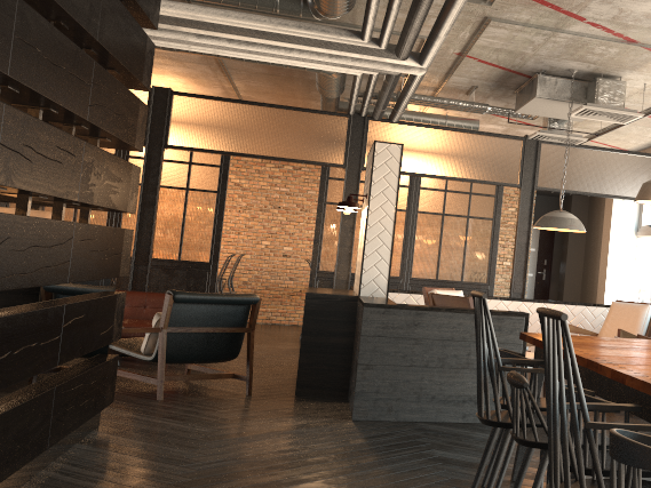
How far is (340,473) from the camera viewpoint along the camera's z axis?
5.34 m

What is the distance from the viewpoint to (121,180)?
6.17 metres

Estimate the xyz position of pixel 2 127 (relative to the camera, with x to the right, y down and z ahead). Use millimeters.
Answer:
(-1063, -416, 4013)

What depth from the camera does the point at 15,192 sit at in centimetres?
472

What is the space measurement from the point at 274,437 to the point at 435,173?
5.51 metres

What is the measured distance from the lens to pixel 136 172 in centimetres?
659

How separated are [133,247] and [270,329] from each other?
3.14 metres

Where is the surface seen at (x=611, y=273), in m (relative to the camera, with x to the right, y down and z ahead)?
(4.36, 0.49, 14.86)

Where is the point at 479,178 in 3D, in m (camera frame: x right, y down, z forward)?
(1.71, -0.76, 11.30)

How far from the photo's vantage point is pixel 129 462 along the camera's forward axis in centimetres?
560

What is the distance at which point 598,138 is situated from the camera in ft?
43.1

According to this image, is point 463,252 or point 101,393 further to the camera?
point 463,252

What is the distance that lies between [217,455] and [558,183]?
6.62m

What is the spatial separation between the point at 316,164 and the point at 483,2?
14.6 feet

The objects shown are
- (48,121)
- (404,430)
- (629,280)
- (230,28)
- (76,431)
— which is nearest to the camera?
(48,121)

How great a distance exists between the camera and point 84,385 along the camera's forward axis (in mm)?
5814

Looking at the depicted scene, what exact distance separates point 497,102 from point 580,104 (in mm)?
2046

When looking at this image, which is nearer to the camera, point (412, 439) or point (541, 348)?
point (541, 348)

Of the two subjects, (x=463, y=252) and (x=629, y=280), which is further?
(x=629, y=280)

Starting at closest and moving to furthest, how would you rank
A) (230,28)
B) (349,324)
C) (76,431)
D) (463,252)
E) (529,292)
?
(76,431) < (230,28) < (349,324) < (463,252) < (529,292)

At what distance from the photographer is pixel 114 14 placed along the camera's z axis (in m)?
5.52

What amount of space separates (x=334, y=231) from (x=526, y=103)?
3.43 m

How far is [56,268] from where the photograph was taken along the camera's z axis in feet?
16.3
